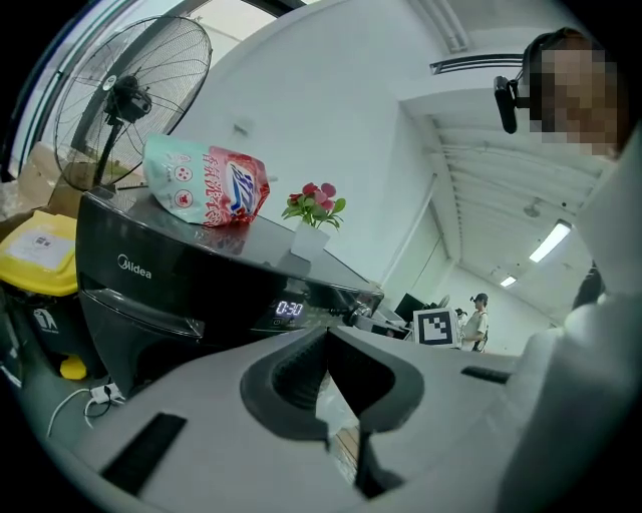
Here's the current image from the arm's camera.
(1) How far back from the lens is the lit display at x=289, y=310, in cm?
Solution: About 21.1 centimeters from the camera.
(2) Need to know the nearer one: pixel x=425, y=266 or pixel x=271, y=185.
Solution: Pixel x=271, y=185 is nearer the lens.
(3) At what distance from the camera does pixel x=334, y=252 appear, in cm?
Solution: 129.0 centimeters from the camera.
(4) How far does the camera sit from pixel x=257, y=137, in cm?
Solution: Approximately 68.6 centimeters.
